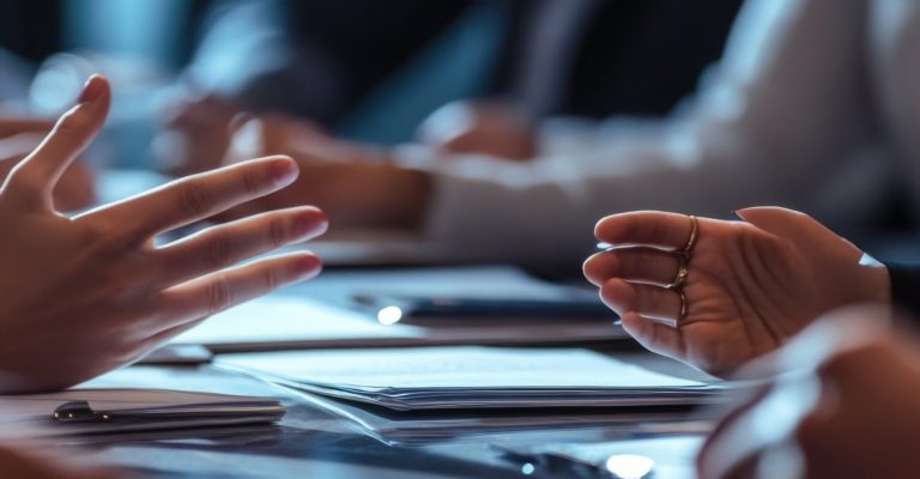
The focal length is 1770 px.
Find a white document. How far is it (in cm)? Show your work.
Position in the image: (472, 379)
Edge pixels: (217, 361), (720, 389)
Span in pixels = sqrt((720 - 217)**2 + (389 - 361)**2) = 504 px
True span ~ 27.8 cm
Distance from the camera = focal length * true span / span in pixels = 1770 * 27.8 / 504 = 97.6 cm
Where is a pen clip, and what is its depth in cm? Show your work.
Position in the image: (79, 413)
Edge pixels: (54, 411), (110, 416)
Span in pixels = sqrt((110 - 54)**2 + (416 - 411)**2) = 56 px
True span ~ 2.9 cm
Distance from the camera = focal length * true span / span in pixels = 1770 * 2.9 / 56 = 91.7 cm
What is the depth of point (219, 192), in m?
0.96
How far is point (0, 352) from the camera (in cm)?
93.2
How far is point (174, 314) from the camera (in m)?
0.97
